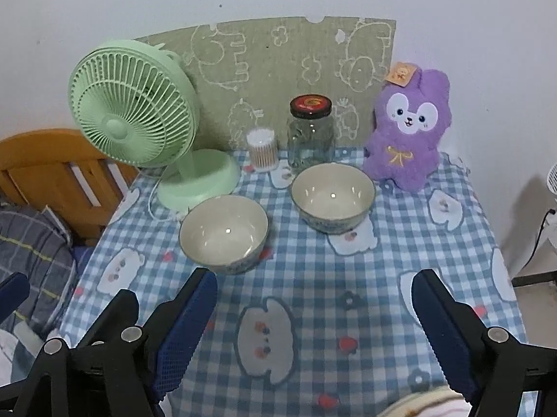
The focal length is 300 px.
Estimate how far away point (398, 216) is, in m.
0.488
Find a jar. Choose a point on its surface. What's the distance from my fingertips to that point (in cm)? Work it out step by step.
Where the fingertips would meet: pixel (316, 276), depth ≈ 12.9 cm
Jar: pixel (311, 140), depth ≈ 50.5 cm
Forward = object depth − fingertip depth = 50.5 − 12.9 = 37.6 cm
Right of the fingertips ≈ -0.6 cm
Down from the fingertips ≈ -12.8 cm
Distance = √(forward² + right² + down²) = √(37.6² + (-0.6)² + (-12.8)²) = 39.7 cm
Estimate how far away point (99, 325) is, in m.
0.092
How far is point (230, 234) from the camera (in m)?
0.430
